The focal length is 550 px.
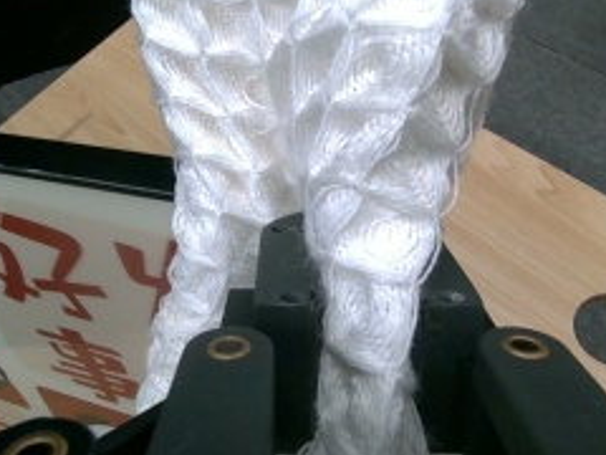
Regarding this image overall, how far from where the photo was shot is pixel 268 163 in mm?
96

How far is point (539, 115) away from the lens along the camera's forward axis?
1.205m

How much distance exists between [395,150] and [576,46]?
55.17 inches

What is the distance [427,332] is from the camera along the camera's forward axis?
0.258 ft

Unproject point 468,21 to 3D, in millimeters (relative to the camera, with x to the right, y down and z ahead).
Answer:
(23, -28, 76)

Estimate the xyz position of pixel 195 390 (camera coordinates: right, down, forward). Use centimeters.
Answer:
(-1.2, 1.9, 6.3)

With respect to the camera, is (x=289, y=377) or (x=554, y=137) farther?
(x=554, y=137)

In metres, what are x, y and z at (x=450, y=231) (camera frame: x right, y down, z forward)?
(0.110, 0.003, 0.411)

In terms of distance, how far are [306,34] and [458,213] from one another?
0.353 m

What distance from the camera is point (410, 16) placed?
7.7cm

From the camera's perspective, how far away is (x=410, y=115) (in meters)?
0.079

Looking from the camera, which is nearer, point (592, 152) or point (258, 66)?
point (258, 66)

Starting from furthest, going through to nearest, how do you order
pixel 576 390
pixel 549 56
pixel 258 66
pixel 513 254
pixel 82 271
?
1. pixel 549 56
2. pixel 513 254
3. pixel 82 271
4. pixel 258 66
5. pixel 576 390

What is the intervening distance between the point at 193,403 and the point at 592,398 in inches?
1.78

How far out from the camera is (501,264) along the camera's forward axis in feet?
1.286

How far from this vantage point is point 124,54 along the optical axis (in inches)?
22.64

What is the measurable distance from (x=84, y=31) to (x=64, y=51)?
0.070 metres

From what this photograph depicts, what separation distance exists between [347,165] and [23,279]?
131mm

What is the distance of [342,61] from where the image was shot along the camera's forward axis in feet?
0.269

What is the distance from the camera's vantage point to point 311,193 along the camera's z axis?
3.39 inches

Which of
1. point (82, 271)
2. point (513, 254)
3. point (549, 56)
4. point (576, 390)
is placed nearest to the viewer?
point (576, 390)

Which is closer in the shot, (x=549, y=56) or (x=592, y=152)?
(x=592, y=152)
